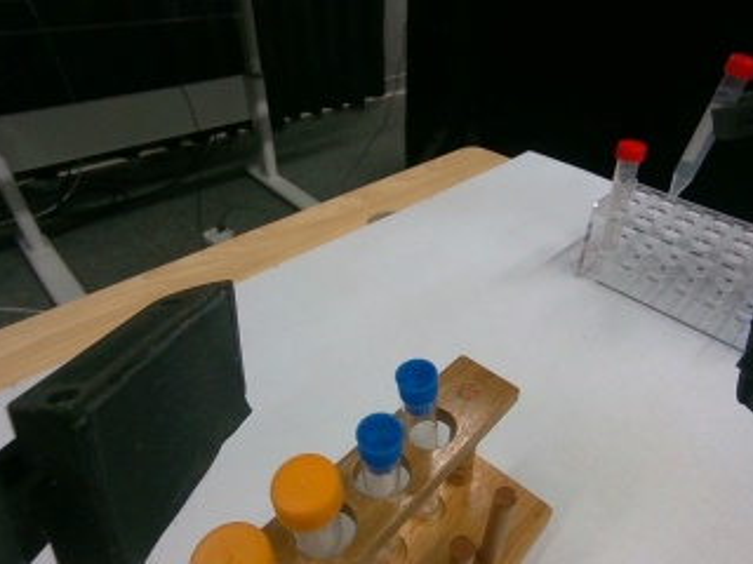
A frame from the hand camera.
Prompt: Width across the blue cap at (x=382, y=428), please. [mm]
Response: 15

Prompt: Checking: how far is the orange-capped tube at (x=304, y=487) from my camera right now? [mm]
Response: 154

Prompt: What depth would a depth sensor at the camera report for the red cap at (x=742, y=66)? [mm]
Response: 356

